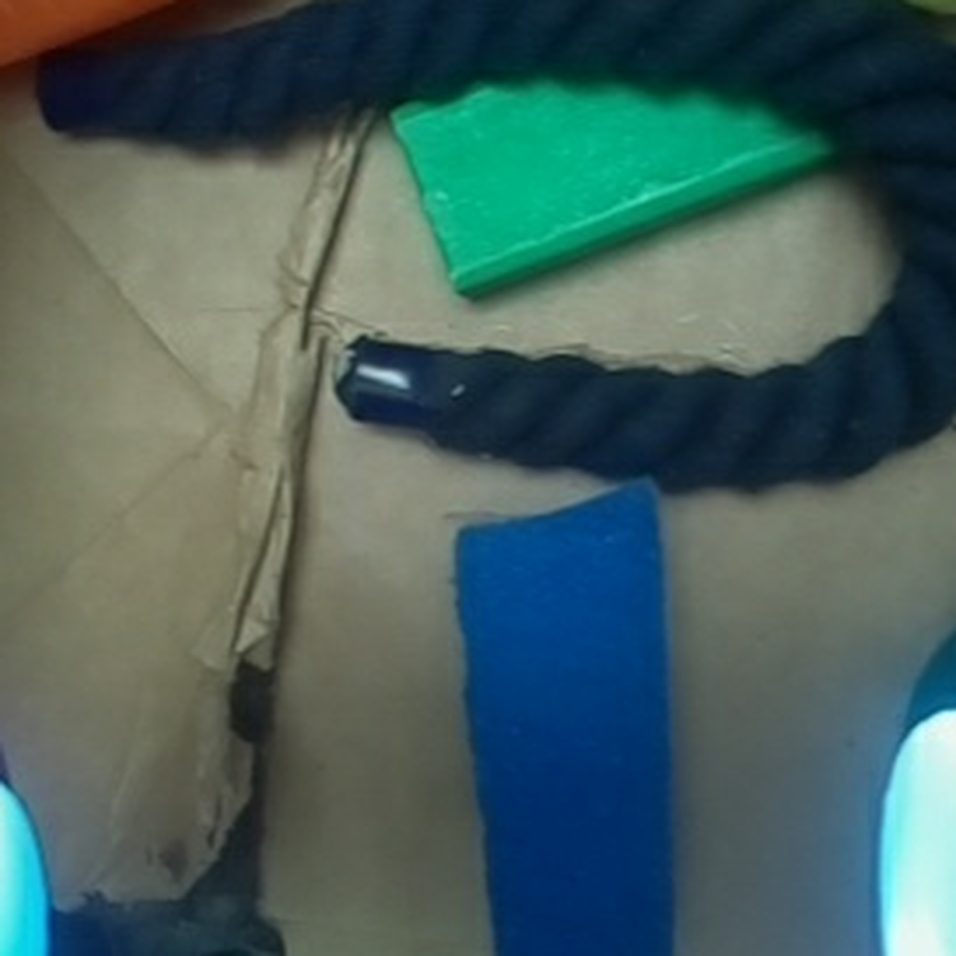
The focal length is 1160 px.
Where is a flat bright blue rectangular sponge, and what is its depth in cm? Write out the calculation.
Location: (569, 751)
Edges: (475, 757), (670, 744)
Size in pixels = √((670 − 475)² + (757 − 744)²) = 195 px
True size ≈ 2.7 cm
Depth = focal length × true size / size in pixels = 1160 × 2.7 / 195 = 16.1 cm
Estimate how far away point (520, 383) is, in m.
0.166
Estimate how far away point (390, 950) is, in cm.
17.8
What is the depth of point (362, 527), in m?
0.181
